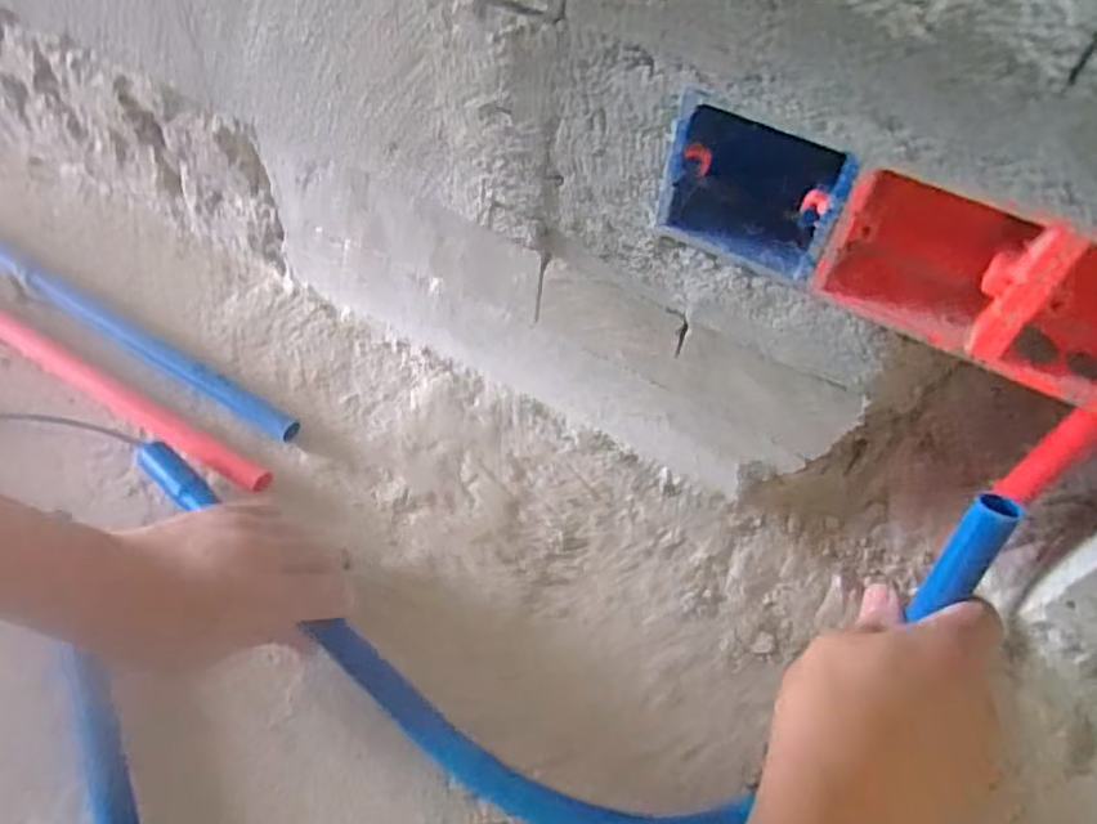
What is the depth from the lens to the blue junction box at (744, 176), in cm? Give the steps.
Opposite edges: (667, 154), (835, 222)
Actual span across the view: about 9.0 cm
Span in the image = sqrt((835 - 667)^2 + (222 - 154)^2) = 181 px
Focal length: about 770 px
Distance = focal length * actual span / span in the image = 770 * 9.0 / 181 = 38.3 cm
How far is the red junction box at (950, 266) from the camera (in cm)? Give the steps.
Opposite edges: (840, 218), (1047, 306)
Actual span across the view: about 10.7 cm
Span in the image = sqrt((1047 - 840)^2 + (306 - 218)^2) = 225 px
Distance = focal length * actual span / span in the image = 770 * 10.7 / 225 = 36.6 cm
